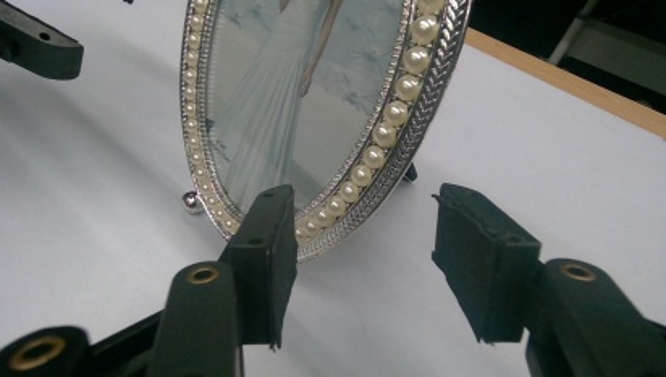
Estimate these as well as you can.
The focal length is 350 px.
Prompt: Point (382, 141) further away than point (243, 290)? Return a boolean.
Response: true

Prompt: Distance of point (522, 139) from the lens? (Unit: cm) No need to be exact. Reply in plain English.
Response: The image puts point (522, 139) at a depth of 28 centimeters.

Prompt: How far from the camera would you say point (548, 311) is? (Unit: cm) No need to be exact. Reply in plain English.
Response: The camera depth at point (548, 311) is 6 centimeters.

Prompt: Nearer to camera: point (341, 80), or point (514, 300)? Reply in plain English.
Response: The nearer to the camera, of point (341, 80) and point (514, 300), is point (514, 300).

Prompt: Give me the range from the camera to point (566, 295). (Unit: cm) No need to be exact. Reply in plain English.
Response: From the lens, point (566, 295) is about 6 centimeters away.

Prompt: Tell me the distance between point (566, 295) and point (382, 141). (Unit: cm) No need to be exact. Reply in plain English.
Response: As the crow flies, point (566, 295) to point (382, 141) is 7 centimeters.

